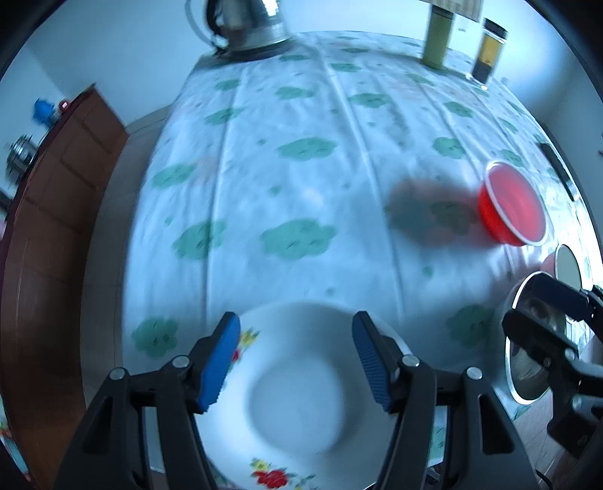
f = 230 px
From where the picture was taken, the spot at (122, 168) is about 148.9cm away.
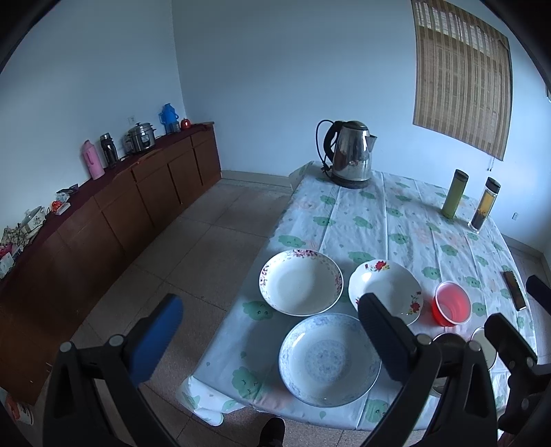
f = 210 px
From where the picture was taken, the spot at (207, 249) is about 172.6cm away.
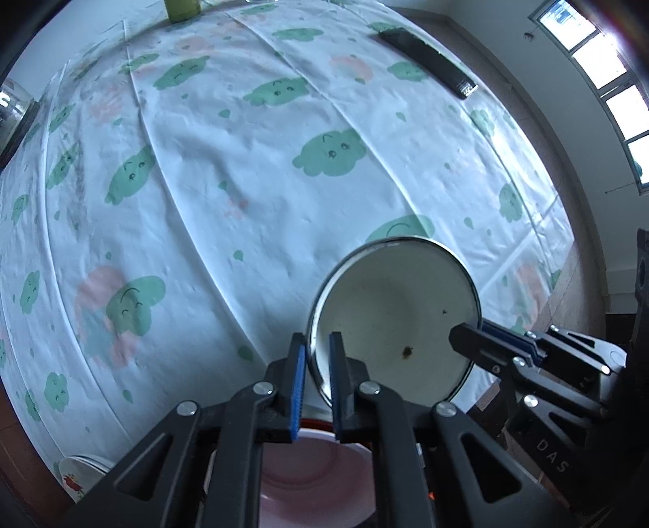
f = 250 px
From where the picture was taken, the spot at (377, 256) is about 13.8cm away.
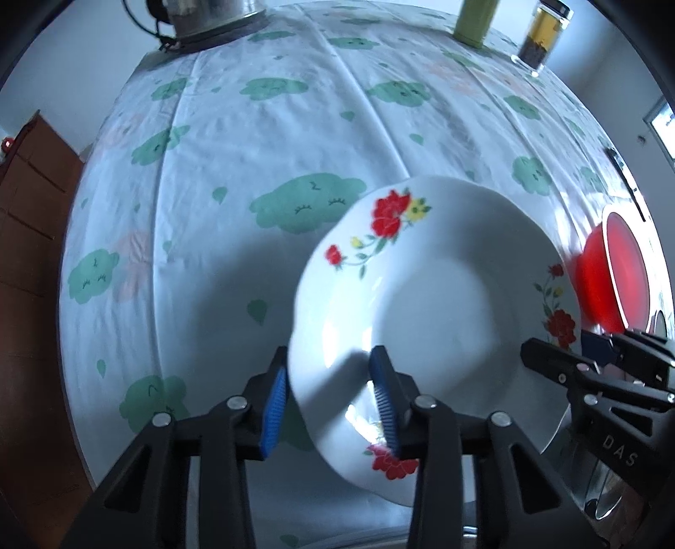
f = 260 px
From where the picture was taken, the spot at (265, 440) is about 6.5cm away.
